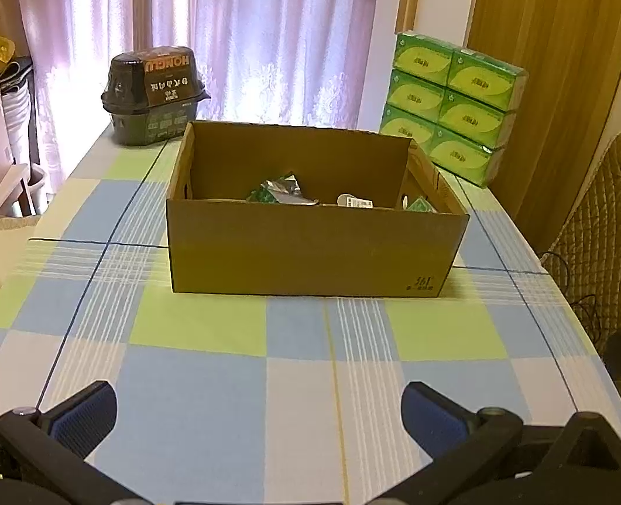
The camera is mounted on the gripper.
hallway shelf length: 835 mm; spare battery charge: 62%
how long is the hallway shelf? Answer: 835 mm
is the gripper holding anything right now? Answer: no, nothing
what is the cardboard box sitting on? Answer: a table with a checked tablecloth
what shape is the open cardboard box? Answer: it's rectangular.
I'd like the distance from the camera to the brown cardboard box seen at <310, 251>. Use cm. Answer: 52.6 cm.
